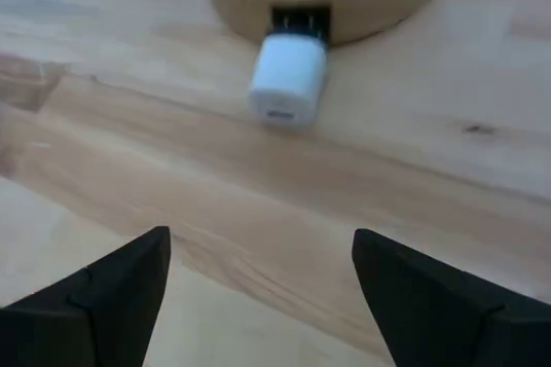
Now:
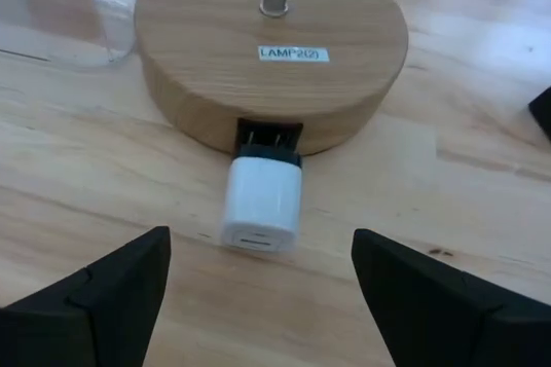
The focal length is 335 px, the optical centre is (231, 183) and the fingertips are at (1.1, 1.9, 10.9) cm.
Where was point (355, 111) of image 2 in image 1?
out of view
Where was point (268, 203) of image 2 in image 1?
[286, 73]
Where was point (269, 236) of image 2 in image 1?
[289, 105]
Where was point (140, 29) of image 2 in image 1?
out of view
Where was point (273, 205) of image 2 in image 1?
[291, 74]
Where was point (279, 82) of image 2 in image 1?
out of view
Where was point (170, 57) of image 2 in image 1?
out of view
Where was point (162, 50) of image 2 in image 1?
out of view
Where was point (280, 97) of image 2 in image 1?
out of view
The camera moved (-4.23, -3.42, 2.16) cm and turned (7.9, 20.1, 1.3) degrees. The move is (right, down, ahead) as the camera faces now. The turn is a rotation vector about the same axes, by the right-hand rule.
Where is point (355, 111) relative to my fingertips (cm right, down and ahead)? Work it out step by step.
Same point in image 1: out of view, so can't triangulate
Depth by eye ≈ 15.0 cm
Right of the camera = (x - centre x) * depth / focal length = (355 - 231) * 15.0 / 335 = 5.6 cm
Down from the camera = (y - centre y) * depth / focal length = (111 - 183) * 15.0 / 335 = -3.2 cm
Offset = (right, down, depth) - fingertips = (5.6, -3.2, 15.0) - (1.1, 1.9, 10.9) = (4.5, -5.1, 4.1) cm
If I closed now, would that point be between the fingertips? no
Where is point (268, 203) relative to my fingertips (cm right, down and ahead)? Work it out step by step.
Same point in image 1: (286, 73)
Lens distortion: small
With the camera's turn undone = (286, 73) rotated by (-7.9, -20.1, -1.3) degrees = (165, 122)
Parallax in x = 165 - 268 = -103 px
Pixels from centre = 165 - 231 = -66 px
Depth = (focal length * move right - pixels from centre * move ahead) / parallax = (335 * (-4.23) - (-66) * 2.16) / (-103) = (-1417.05 - (-142.56)) / (-103) = -1274.49 / (-103) = 12.4 cm
Right of the camera = (x - centre x) * depth / focal length = (268 - 231) * 12.4 / 335 = 1.4 cm
Down from the camera = (y - centre y) * depth / focal length = (203 - 183) * 12.4 / 335 = 0.7 cm
Offset = (right, down, depth) - fingertips = (1.4, 0.7, 12.4) - (1.1, 1.9, 10.9) = (0.3, -1.2, 1.5) cm
If I closed now, would that point be between the fingertips? no
